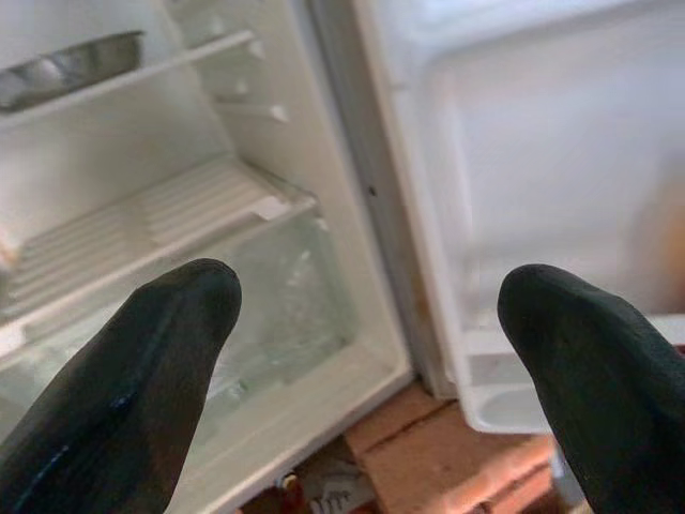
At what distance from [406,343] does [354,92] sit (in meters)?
0.290

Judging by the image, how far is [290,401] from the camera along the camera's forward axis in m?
0.556

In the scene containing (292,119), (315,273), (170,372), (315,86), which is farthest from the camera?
(315,273)

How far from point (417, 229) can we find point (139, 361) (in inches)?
9.75

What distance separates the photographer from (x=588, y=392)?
0.235 feet

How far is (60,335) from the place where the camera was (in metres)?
0.407

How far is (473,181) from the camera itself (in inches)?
13.58

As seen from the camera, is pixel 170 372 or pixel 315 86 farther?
pixel 315 86

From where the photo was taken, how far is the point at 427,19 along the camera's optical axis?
222 millimetres

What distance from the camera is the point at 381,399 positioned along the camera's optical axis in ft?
1.778

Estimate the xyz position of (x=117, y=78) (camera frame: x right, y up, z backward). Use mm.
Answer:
(-198, 157, -380)

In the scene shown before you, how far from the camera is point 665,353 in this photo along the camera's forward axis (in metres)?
0.062

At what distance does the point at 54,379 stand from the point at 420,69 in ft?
0.749

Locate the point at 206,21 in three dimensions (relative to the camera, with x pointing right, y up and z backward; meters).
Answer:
(-0.152, 0.260, -0.479)

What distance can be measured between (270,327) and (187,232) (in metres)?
0.163

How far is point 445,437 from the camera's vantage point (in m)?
0.506

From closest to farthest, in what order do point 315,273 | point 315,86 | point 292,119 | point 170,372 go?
point 170,372 → point 315,86 → point 292,119 → point 315,273

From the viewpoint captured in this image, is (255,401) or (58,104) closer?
(58,104)

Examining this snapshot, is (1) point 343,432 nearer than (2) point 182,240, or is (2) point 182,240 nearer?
(2) point 182,240

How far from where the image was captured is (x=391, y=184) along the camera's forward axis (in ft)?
1.162

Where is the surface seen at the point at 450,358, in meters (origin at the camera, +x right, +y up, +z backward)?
(0.089, -0.084, -0.367)

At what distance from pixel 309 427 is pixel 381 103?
1.311 ft

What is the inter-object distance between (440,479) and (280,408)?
0.207 m
